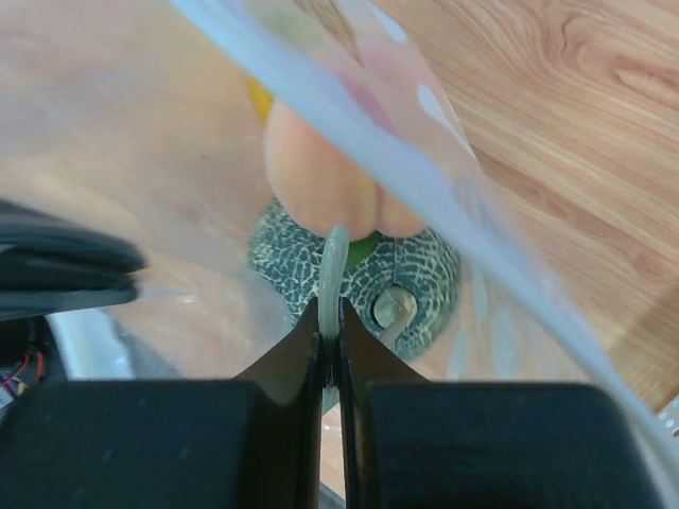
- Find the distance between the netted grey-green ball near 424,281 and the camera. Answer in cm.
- roughly 18.4 cm
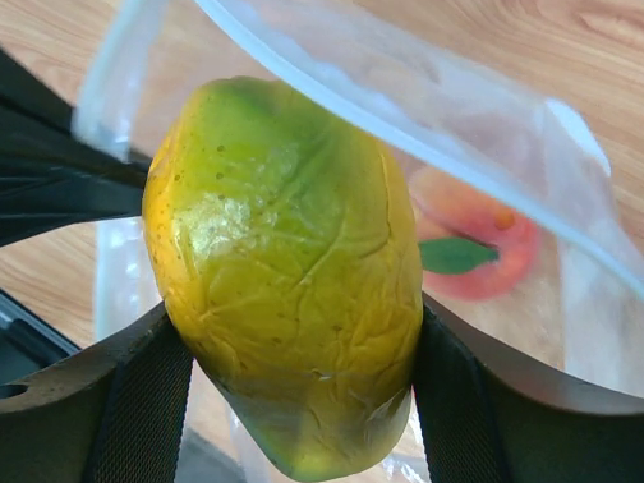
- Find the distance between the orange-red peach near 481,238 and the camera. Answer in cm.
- roughly 30.1 cm
